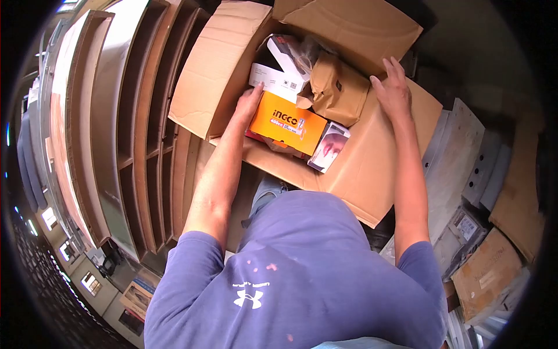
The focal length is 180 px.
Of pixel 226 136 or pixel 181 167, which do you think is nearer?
pixel 226 136

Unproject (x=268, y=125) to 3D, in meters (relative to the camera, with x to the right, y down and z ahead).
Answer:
(-0.030, -0.139, 0.502)

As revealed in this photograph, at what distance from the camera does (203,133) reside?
47.4 centimetres

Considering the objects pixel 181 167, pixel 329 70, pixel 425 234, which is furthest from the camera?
pixel 181 167

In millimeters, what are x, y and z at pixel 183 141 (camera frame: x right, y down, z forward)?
(-425, -143, 708)

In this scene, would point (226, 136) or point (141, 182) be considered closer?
point (226, 136)

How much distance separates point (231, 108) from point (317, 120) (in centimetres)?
26.7

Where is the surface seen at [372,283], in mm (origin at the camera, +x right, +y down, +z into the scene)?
(133, 155, 191)

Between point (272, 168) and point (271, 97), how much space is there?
0.666 ft

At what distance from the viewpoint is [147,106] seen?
0.445 metres

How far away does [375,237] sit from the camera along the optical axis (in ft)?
3.259

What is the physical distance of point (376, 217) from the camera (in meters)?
0.459

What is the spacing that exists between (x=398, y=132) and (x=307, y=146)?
11.26 inches

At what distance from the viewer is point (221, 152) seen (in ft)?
1.225

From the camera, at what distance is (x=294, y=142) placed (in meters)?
0.533

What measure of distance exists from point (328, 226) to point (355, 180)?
0.706ft

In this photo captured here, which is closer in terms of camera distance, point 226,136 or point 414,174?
point 414,174

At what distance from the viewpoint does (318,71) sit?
475mm

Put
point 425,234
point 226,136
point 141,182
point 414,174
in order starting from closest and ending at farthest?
point 425,234 < point 414,174 < point 226,136 < point 141,182

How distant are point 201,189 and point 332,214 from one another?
0.255 m

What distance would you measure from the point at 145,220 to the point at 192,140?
450 mm

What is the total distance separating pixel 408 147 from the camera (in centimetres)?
30.4

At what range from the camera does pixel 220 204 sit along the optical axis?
1.073 feet
